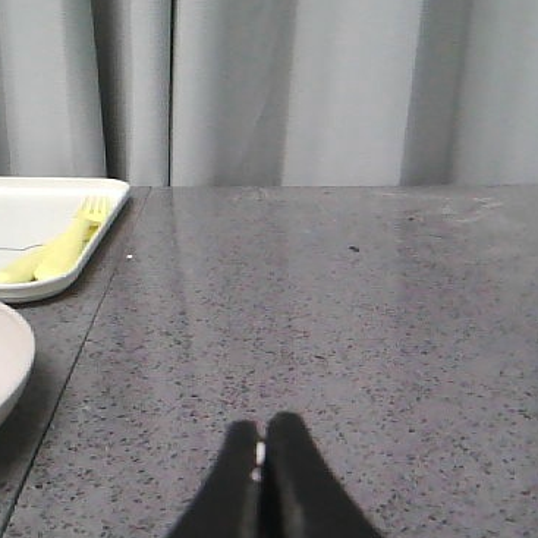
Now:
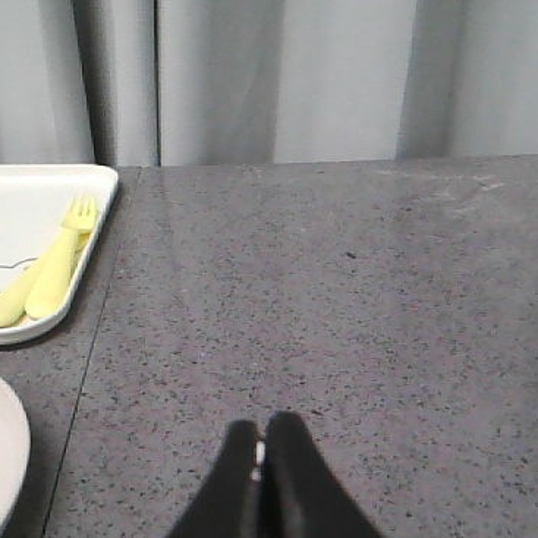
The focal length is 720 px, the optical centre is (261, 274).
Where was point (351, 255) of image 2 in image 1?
[354, 249]
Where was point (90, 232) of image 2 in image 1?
[100, 224]
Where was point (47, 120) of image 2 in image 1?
[64, 138]
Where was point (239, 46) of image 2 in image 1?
[249, 73]
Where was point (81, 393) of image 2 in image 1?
[86, 339]
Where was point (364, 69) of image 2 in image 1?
[367, 97]
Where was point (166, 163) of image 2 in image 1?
[176, 183]
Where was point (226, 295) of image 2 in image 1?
[232, 273]
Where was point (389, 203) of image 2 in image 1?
[392, 214]
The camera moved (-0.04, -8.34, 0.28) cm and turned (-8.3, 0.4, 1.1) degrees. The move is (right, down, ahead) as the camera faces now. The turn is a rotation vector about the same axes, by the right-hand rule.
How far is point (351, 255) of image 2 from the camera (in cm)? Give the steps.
In image 1: (354, 249)
Lens distortion: small
Without the rotation = (354, 249) rotated by (8.3, -0.4, -1.1) degrees = (349, 142)
Shift in y = 142 - 255 = -113 px
Pixels from centre = 142 - 274 = -132 px
Depth = (focal length * move down - pixels from centre * move ahead) / shift = (720 * (-8.34) - (-132) * 0.28) / (-113) = (-6004.8 - (-36.96)) / (-113) = -5967.84 / (-113) = 52.8 cm
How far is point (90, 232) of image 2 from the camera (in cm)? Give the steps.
In image 1: (100, 224)
Lens distortion: small
Without the rotation = (100, 224) rotated by (8.3, -0.4, -1.1) degrees = (89, 120)
Shift in y = 120 - 232 = -112 px
Pixels from centre = 120 - 274 = -154 px
Depth = (focal length * move down - pixels from centre * move ahead) / shift = (720 * (-8.34) - (-154) * 0.28) / (-112) = (-6004.8 - (-43.12)) / (-112) = -5961.68 / (-112) = 53.2 cm
